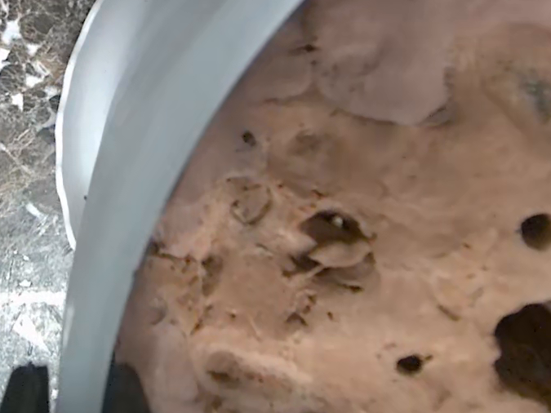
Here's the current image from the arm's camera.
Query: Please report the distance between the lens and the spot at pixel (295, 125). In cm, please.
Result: around 11.3 cm
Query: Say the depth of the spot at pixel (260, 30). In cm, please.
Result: around 7.5 cm
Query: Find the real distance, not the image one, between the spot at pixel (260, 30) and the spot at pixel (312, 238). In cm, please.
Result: around 5.1 cm
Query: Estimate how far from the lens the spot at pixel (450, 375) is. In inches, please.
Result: around 5.1 in
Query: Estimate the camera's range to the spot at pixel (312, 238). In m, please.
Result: around 0.118 m
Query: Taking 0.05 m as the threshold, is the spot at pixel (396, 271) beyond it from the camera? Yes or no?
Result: yes
